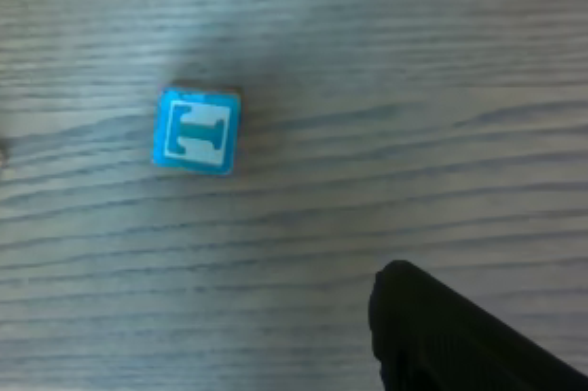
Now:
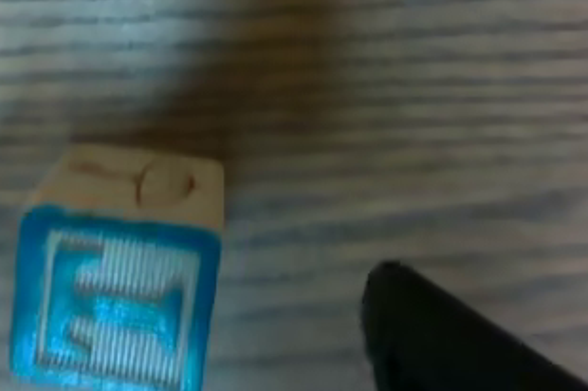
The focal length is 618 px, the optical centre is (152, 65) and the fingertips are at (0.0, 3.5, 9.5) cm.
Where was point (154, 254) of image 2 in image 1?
[212, 109]
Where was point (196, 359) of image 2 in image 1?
[227, 155]
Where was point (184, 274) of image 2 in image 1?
[223, 117]
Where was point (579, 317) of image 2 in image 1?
[407, 166]
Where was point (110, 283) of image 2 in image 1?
[194, 122]
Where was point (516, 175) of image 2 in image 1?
[374, 97]
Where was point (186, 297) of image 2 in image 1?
[224, 127]
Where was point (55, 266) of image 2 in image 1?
[173, 114]
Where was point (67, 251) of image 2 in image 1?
[177, 108]
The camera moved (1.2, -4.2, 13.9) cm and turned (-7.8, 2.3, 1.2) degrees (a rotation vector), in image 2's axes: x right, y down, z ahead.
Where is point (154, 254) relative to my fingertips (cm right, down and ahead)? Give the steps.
In image 1: (212, 109)
Lens distortion: small
Without the rotation = (212, 109) rotated by (7.8, -2.3, -1.2) degrees = (187, 24)
Parallax in y = 24 - 254 = -230 px
Pixels from centre = 24 - 65 = -41 px
Depth = (focal length × move down - pixels from centre × move ahead) / parallax = (618 × (-4.2) - (-41) × 13.9) / (-230) = (-2595.6 - (-569.9)) / (-230) = -2025.7 / (-230) = 8.8 cm
Right of the camera = (x - centre x) × depth / focal length = (154 - 152) × 8.8 / 618 = 0.0 cm
Down from the camera = (y - centre y) × depth / focal length = (254 - 65) × 8.8 / 618 = 2.7 cm
From the fingertips = (right, down, depth) - fingertips = (0.0, 2.7, 8.8) - (0.0, 3.5, 9.5) = (0.0, -0.8, -0.7) cm
Between the fingers? yes
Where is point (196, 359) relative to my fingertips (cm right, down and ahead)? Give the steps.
In image 1: (227, 155)
Lens distortion: small
Without the rotation = (227, 155) rotated by (7.8, -2.3, -1.2) degrees = (202, 69)
Parallax in y = 69 - 359 = -290 px
Pixels from centre = 69 - 65 = 4 px
Depth = (focal length × move down - pixels from centre × move ahead) / parallax = (618 × (-4.2) - 4 × 13.9) / (-290) = (-2595.6 - 55.6) / (-290) = -2651.2 / (-290) = 9.1 cm
Right of the camera = (x - centre x) × depth / focal length = (196 - 152) × 9.1 / 618 = 0.6 cm
Down from the camera = (y - centre y) × depth / focal length = (359 - 65) × 9.1 / 618 = 4.3 cm
From the fingertips = (right, down, depth) - fingertips = (0.6, 4.3, 9.1) - (0.0, 3.5, 9.5) = (0.6, 0.8, -0.4) cm
Between the fingers? yes
